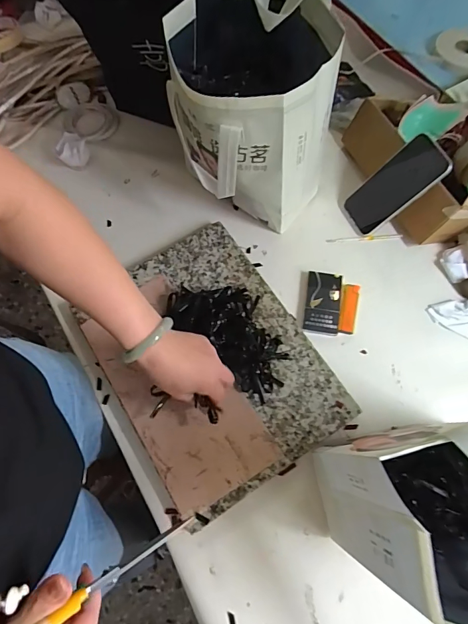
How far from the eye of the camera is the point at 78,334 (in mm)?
608

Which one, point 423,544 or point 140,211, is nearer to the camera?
point 423,544

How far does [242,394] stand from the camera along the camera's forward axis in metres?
0.543

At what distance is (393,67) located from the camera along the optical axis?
0.721 metres

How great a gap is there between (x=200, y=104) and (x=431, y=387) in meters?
0.491

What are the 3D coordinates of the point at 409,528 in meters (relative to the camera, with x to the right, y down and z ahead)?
(0.126, 0.156, 0.273)

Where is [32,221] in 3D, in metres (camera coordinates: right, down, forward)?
(-0.164, -0.074, 0.318)

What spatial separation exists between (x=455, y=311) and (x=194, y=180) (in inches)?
19.20

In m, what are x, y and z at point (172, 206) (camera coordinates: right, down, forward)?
(-0.110, -0.187, 0.689)

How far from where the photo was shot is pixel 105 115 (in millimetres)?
772

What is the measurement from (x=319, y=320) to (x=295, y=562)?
330mm

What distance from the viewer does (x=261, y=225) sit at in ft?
2.162

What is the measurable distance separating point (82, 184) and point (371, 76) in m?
0.599

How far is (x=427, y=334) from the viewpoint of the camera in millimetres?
591

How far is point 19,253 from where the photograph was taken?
1.101ft

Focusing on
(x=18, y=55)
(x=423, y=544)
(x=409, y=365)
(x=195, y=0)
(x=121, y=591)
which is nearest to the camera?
(x=423, y=544)

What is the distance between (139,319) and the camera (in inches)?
15.78

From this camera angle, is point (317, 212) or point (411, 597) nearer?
point (411, 597)

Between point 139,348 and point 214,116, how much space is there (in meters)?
0.273

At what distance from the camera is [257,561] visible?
493mm

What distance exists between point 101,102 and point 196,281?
17.99 inches

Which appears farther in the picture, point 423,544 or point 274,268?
point 274,268

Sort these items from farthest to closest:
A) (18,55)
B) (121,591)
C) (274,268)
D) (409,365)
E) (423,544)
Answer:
(121,591) > (18,55) > (274,268) > (409,365) > (423,544)
